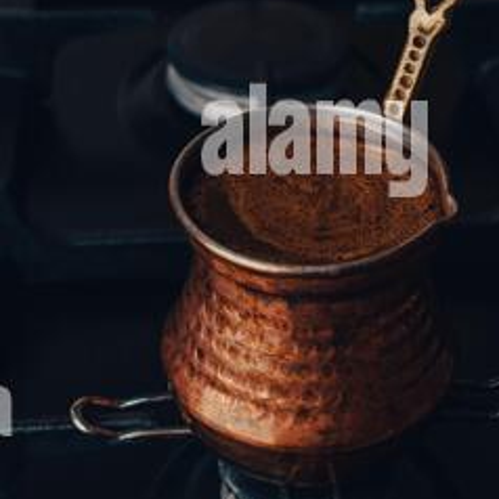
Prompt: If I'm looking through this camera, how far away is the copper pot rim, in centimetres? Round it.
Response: 63 centimetres

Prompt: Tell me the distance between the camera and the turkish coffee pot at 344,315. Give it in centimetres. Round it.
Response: 65 centimetres

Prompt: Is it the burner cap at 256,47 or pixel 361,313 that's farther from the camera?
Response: The burner cap at 256,47

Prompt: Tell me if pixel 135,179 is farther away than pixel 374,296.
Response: Yes

